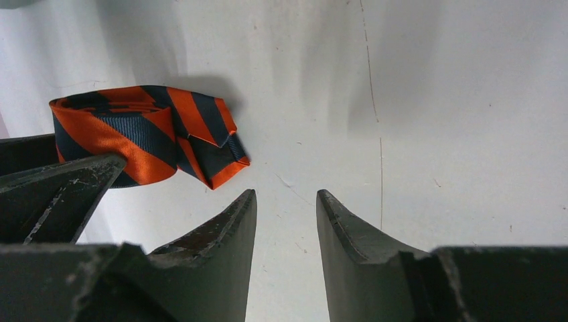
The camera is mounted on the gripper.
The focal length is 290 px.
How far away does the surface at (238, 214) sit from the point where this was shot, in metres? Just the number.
0.108

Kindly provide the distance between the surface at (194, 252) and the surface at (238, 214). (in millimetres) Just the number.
34

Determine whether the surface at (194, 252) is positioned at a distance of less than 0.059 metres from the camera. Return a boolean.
False

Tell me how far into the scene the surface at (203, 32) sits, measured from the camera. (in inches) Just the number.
7.8

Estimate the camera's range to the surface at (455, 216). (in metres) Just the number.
0.145

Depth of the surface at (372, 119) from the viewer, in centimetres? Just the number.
15.3

